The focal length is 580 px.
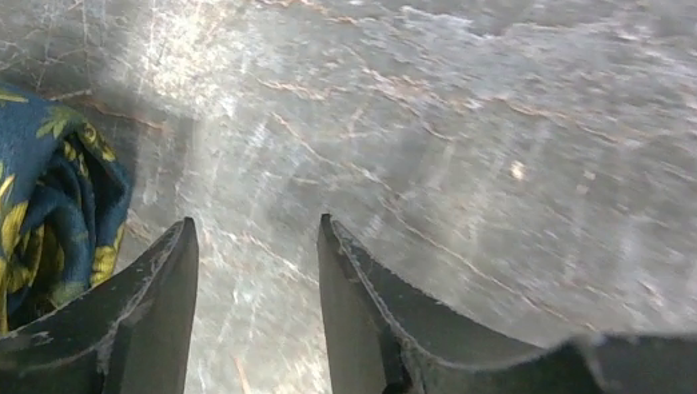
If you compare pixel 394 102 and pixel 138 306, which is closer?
pixel 138 306

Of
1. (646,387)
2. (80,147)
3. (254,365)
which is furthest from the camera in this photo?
(254,365)

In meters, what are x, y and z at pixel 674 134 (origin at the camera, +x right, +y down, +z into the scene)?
(0.093, -0.019, 0.182)

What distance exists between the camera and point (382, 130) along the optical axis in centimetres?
18.4

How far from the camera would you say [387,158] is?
0.186 m

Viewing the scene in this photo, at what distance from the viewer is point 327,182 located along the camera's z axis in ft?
0.618

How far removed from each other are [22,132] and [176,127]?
59 millimetres

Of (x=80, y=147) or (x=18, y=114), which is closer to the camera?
(x=18, y=114)

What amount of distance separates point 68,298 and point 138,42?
0.087 metres

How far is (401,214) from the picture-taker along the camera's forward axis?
0.621ft

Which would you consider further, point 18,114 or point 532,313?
point 532,313

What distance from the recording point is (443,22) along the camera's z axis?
17.8cm

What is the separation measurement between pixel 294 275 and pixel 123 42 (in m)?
0.097

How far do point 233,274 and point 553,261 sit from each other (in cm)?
10.2

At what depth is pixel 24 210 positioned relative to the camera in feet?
0.432

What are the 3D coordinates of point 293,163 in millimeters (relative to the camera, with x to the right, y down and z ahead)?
(-19, -11, 188)

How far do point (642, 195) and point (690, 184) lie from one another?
0.51 inches

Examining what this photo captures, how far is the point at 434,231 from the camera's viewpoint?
0.623 ft

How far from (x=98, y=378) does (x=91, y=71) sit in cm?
15.3

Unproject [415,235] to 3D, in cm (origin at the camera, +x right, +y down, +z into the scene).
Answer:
(2.1, 1.2, 19.1)

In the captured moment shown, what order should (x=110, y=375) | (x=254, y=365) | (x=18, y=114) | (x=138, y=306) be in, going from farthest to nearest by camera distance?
(x=254, y=365) > (x=18, y=114) > (x=138, y=306) > (x=110, y=375)

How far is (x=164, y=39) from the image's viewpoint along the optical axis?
0.595 ft

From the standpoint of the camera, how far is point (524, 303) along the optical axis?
193mm
